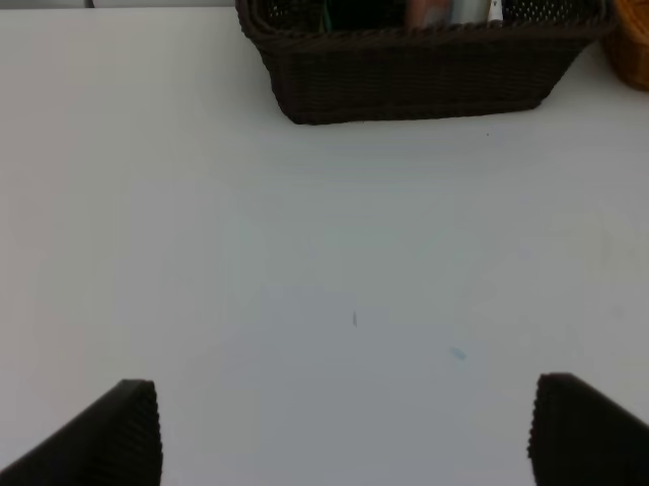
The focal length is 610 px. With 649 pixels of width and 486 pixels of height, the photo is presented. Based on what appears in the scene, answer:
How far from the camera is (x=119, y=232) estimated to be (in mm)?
455

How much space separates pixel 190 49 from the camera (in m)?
0.578

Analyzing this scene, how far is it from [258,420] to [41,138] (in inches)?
11.79

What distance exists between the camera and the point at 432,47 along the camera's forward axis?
0.459 meters

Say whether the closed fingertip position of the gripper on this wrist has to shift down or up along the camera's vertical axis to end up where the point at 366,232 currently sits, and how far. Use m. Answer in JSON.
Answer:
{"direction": "up", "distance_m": 0.042}

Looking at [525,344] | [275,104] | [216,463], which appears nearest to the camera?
[216,463]

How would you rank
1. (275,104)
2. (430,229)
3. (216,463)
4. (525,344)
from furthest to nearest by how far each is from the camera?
1. (275,104)
2. (430,229)
3. (525,344)
4. (216,463)

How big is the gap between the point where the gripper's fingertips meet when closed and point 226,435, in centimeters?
27.2

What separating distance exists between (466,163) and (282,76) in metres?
0.167

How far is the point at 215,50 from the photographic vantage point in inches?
22.79

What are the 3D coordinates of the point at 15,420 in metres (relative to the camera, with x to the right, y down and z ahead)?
(-0.189, 0.104, 0.373)

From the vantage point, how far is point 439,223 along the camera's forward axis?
0.475m

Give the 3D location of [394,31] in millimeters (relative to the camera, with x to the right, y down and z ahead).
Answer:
(47, -158, 452)

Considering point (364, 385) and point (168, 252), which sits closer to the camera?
point (364, 385)

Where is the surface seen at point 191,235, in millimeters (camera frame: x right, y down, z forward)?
(-103, -9, 457)

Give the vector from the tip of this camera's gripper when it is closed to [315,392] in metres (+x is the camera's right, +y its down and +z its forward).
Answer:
(-0.012, 0.062, 0.268)

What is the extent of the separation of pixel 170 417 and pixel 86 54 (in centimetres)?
35.9

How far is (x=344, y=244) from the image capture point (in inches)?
18.08

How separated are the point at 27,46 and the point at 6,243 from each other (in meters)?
0.224

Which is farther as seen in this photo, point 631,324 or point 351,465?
point 631,324

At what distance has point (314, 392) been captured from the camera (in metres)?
0.392

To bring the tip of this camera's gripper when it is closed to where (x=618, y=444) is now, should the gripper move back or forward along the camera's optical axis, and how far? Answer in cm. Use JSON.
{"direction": "back", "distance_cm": 3.2}

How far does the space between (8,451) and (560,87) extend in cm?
52.6

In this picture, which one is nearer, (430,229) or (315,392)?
(315,392)

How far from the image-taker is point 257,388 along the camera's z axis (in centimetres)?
39.2

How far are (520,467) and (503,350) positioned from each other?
7.6 cm

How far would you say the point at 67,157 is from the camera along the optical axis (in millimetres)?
494
